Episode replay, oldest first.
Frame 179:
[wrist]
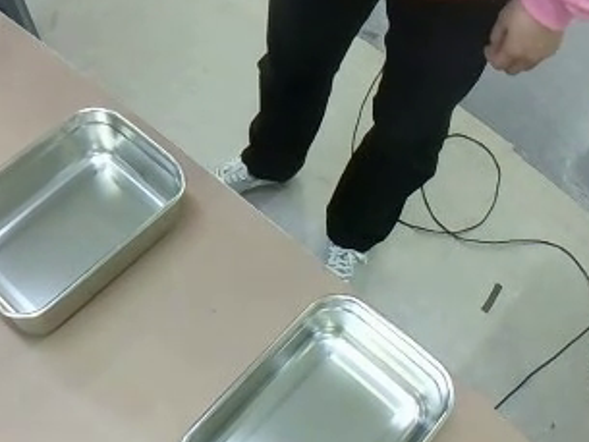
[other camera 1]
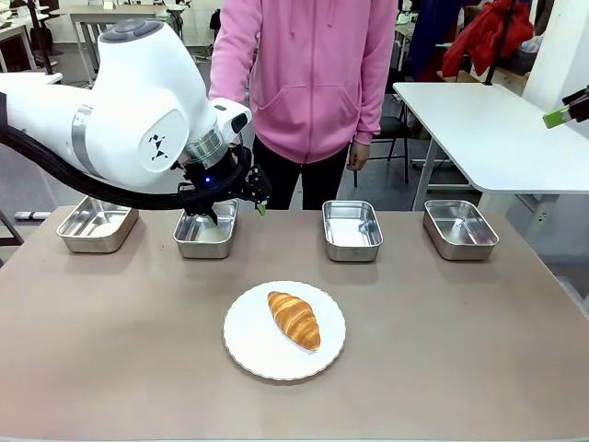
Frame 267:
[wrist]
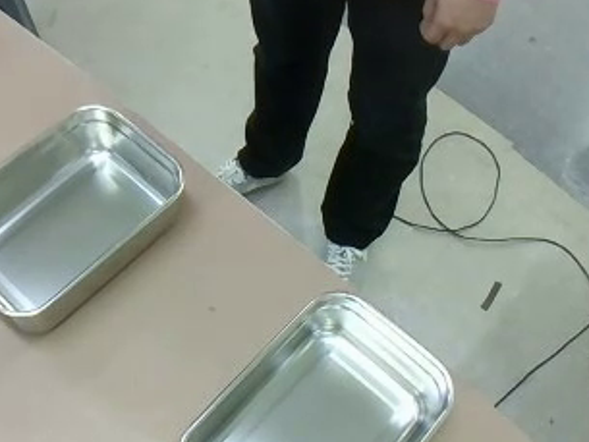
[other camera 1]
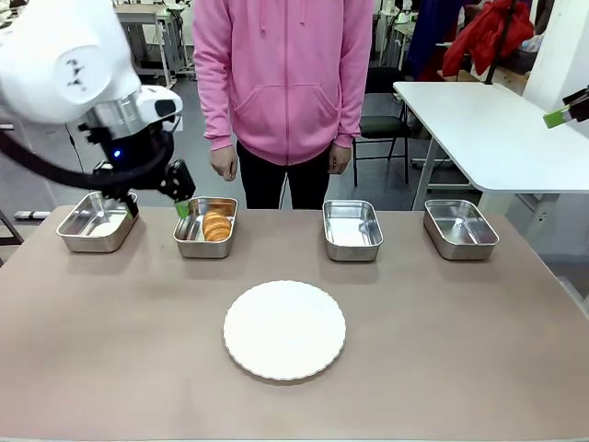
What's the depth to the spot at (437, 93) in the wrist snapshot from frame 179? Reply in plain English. The camera is separated from the spot at (437, 93) in the wrist snapshot from frame 179 by 1068 mm.
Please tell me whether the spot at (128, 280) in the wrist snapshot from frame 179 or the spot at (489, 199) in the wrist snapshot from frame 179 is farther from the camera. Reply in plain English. Given the spot at (128, 280) in the wrist snapshot from frame 179 and the spot at (489, 199) in the wrist snapshot from frame 179, the farther one from the lens is the spot at (489, 199) in the wrist snapshot from frame 179.
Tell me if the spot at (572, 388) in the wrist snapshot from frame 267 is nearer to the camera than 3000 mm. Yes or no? Yes.
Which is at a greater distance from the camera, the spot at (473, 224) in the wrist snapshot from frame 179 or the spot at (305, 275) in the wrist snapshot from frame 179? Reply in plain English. Comparing the spot at (473, 224) in the wrist snapshot from frame 179 with the spot at (305, 275) in the wrist snapshot from frame 179, the object at greater depth is the spot at (473, 224) in the wrist snapshot from frame 179.
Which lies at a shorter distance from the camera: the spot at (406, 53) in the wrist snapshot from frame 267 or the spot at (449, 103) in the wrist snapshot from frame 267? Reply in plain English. The nearer to the camera, of the spot at (406, 53) in the wrist snapshot from frame 267 and the spot at (449, 103) in the wrist snapshot from frame 267, is the spot at (406, 53) in the wrist snapshot from frame 267.
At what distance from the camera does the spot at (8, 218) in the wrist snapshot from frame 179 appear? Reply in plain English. The distance from the camera to the spot at (8, 218) in the wrist snapshot from frame 179 is 568 mm.
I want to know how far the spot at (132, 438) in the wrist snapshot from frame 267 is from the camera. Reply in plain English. From the lens, the spot at (132, 438) in the wrist snapshot from frame 267 is about 489 mm away.
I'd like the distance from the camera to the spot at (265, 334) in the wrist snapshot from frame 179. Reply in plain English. Relative to the camera, the spot at (265, 334) in the wrist snapshot from frame 179 sits at a depth of 547 mm.
